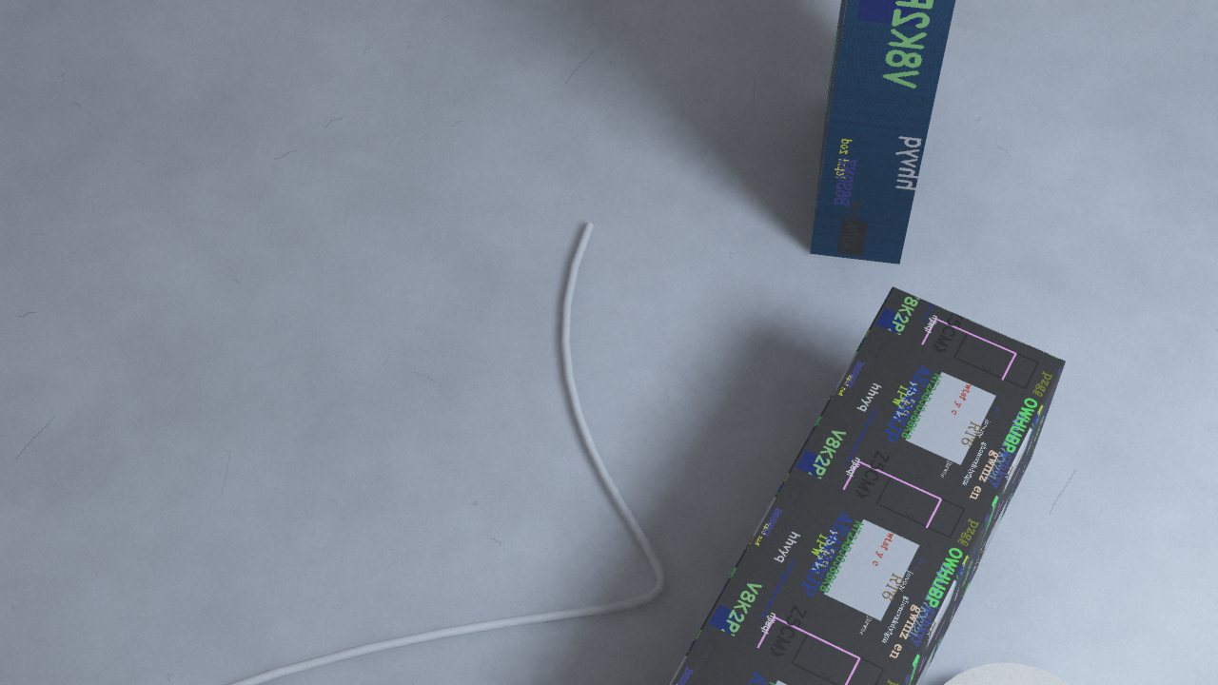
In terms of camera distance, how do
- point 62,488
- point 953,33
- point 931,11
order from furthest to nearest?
point 953,33, point 62,488, point 931,11

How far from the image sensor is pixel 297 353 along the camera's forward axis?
801 mm

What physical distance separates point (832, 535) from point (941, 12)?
0.177 metres

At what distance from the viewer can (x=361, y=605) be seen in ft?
2.442

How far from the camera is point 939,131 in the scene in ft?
2.818

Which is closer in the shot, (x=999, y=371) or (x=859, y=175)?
(x=999, y=371)

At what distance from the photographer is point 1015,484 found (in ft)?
2.472

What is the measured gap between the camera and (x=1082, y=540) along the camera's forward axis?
0.759 metres

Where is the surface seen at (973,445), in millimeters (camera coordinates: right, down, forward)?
(122, 34, 700)

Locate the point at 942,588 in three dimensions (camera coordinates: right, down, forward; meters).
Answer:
(0.107, 0.079, 0.672)

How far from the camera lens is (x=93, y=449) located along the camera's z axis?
778 millimetres

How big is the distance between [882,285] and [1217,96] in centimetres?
17.3

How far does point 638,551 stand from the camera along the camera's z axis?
756mm

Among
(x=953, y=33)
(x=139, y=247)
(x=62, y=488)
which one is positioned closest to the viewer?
(x=62, y=488)

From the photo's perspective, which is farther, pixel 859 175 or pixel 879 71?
pixel 859 175

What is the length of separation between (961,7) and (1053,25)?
39 mm

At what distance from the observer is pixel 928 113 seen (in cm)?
74.4

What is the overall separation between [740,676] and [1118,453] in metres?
0.202

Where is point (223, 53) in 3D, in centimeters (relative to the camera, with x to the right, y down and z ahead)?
(-16.2, -12.1, 88.0)

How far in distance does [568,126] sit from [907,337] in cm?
20.1

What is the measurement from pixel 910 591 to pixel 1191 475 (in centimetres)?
15.9

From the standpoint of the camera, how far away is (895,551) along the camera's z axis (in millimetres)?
679

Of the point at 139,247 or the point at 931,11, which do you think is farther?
the point at 139,247
